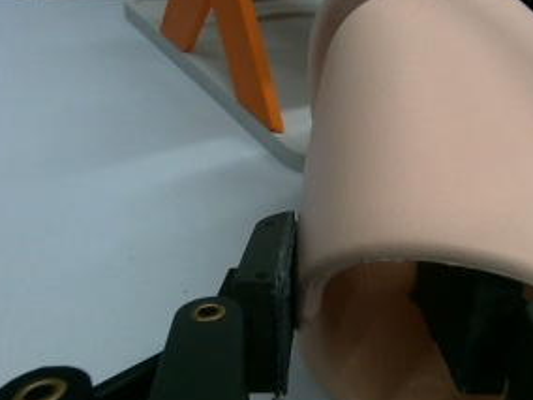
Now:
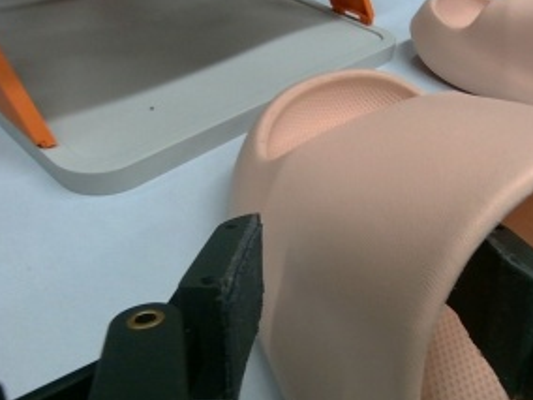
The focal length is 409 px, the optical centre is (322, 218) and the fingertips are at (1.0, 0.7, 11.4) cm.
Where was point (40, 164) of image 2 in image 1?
[263, 145]
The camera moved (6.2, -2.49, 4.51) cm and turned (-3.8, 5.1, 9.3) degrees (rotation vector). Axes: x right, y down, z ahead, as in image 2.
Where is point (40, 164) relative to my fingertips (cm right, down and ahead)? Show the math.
In image 1: (263, 145)
Lens distortion: small
Without the rotation = (263, 145) rotated by (3.8, -5.1, -9.3) degrees = (211, 129)
Parallax in x = 211 - 40 = 171 px
Pixels from centre = 211 - 322 = -111 px
Depth = (focal length * move right - pixels from centre * move ahead) / parallax = (409 * 6.2 - (-111) * 4.51) / 171 = (2535.8 - (-500.61)) / 171 = 3036.41 / 171 = 17.8 cm
Right of the camera = (x - centre x) * depth / focal length = (40 - 322) * 17.8 / 409 = -12.3 cm
Down from the camera = (y - centre y) * depth / focal length = (164 - 218) * 17.8 / 409 = -2.4 cm
Offset = (right, down, depth) - fingertips = (-12.3, -2.4, 17.8) - (1.0, 0.7, 11.4) = (-13.3, -3.1, 6.4) cm
Between the fingers? no
